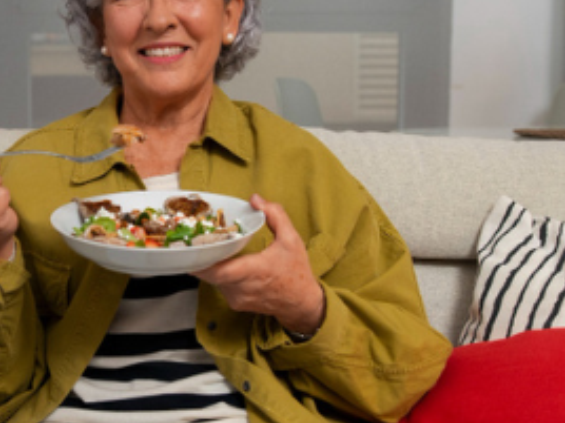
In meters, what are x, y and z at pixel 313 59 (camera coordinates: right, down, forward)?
(0.10, -0.52, 3.82)

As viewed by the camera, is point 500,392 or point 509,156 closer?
point 500,392

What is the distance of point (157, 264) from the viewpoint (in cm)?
115

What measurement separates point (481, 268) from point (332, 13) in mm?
2227

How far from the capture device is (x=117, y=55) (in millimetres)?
1579

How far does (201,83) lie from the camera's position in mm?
1600

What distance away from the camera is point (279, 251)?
128cm

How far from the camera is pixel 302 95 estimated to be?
381 cm

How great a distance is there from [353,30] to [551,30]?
0.67 m

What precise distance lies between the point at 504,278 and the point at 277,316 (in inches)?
17.9

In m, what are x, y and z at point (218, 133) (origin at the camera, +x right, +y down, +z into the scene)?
(-0.09, -0.11, 1.57)

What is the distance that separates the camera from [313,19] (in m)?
3.80

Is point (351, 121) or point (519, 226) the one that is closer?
point (519, 226)

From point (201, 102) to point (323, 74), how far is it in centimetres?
224

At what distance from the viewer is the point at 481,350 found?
156cm

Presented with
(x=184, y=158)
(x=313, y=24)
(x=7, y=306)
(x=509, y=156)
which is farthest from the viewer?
(x=313, y=24)

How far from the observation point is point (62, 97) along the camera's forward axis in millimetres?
3777

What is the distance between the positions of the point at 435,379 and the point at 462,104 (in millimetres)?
2536

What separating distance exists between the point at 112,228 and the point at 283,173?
0.38 meters

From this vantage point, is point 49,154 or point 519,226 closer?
point 49,154

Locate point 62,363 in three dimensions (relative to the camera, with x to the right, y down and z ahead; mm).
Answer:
(-288, 200, 1406)

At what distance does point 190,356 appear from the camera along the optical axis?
1423mm

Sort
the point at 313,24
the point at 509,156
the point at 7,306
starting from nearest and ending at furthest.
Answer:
the point at 7,306, the point at 509,156, the point at 313,24
